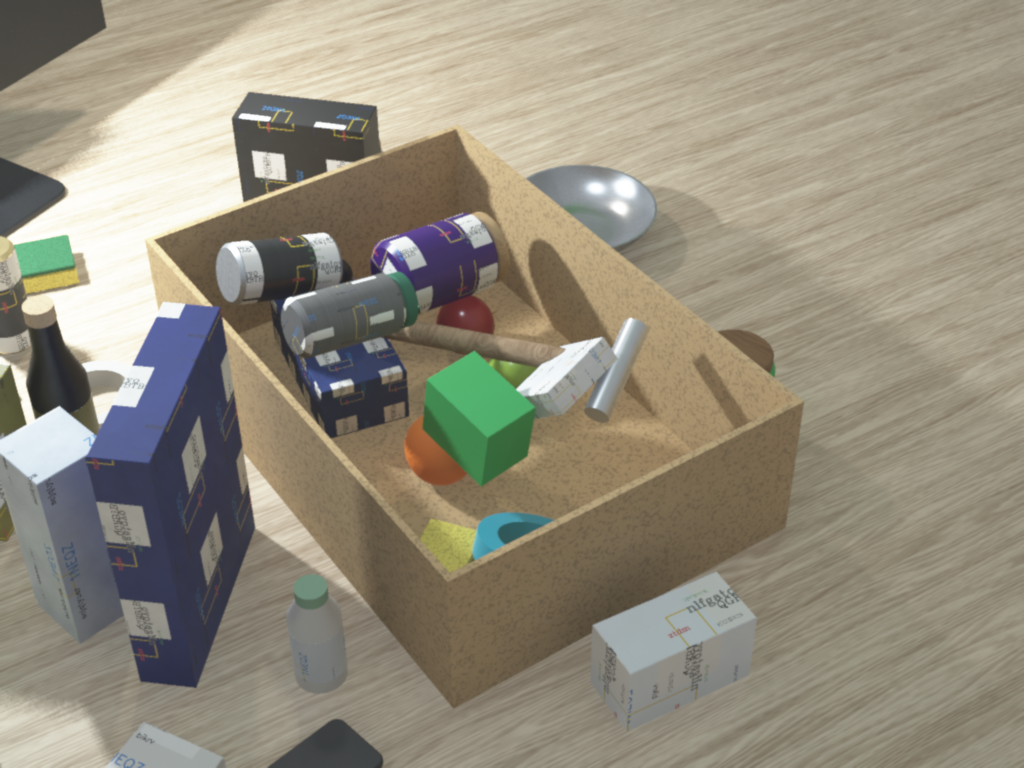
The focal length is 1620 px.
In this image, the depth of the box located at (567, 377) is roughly 1.6 meters.
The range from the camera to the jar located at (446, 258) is 1.8 meters.
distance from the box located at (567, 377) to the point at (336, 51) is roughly 1.0 meters
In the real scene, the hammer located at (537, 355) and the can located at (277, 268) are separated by 0.3 meters, point to point.
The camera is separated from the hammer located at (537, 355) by 1.7 meters.
